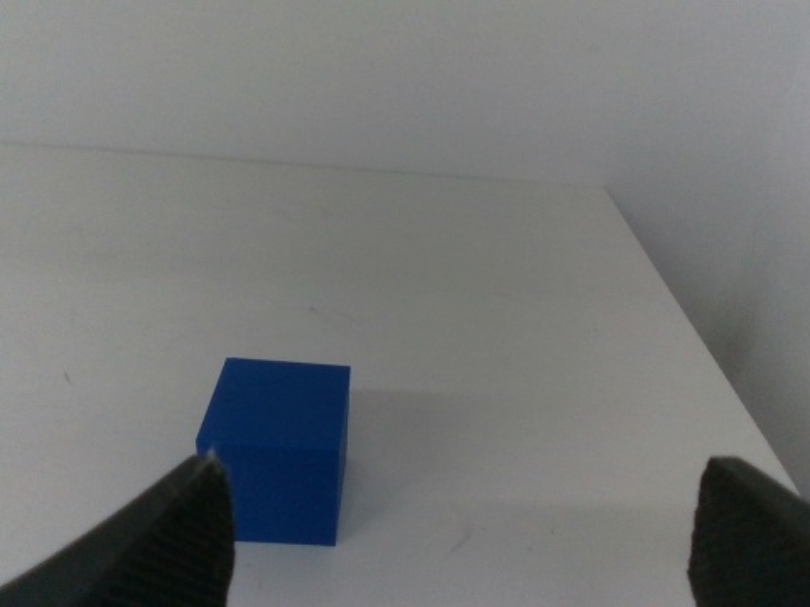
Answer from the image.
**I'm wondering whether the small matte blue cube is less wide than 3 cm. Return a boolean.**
False

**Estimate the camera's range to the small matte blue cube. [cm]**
Estimated at 27.6 cm.

